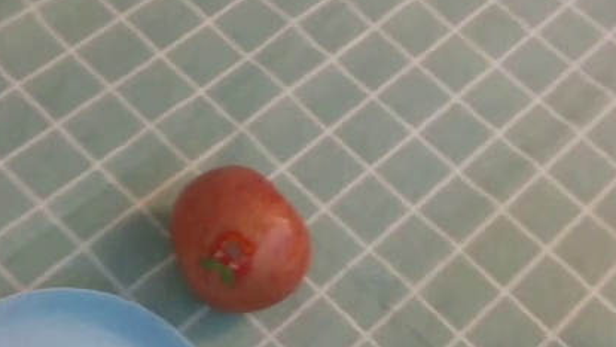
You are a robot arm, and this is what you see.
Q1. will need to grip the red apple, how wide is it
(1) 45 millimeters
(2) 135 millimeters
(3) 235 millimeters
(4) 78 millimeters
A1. (4)

